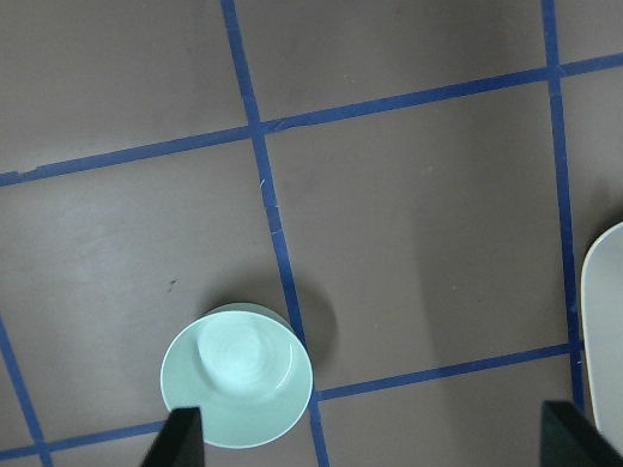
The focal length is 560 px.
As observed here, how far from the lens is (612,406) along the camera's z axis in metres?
0.498

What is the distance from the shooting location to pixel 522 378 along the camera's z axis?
0.500 m

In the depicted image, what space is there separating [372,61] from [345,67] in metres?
0.021

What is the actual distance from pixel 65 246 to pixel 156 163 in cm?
10.4

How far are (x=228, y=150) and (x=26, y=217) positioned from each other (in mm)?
172

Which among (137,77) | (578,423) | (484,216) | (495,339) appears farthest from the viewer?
(495,339)

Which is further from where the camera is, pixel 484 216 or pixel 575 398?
pixel 575 398

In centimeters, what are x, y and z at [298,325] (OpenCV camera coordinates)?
(-1.1, 7.9, 48.3)

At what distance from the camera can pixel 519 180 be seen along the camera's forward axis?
450 millimetres

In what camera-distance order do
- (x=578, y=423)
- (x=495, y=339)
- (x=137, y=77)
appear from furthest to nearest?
(x=495, y=339) > (x=137, y=77) > (x=578, y=423)

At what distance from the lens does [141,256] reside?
1.523 feet

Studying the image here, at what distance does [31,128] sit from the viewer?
0.435 metres

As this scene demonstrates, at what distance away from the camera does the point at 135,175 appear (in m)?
0.446

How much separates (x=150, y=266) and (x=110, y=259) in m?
0.032

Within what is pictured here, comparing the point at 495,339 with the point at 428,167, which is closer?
the point at 428,167

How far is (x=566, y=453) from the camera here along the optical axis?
0.425 ft

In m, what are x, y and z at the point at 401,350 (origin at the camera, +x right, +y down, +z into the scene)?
(0.079, 0.102, 0.490)

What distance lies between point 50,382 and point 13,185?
17.5 centimetres

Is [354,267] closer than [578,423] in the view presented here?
No

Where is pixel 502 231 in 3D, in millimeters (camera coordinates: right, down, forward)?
(160, -2, 461)

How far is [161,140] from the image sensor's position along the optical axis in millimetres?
439

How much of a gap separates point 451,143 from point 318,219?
0.124 metres

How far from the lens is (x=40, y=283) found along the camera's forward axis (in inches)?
18.50
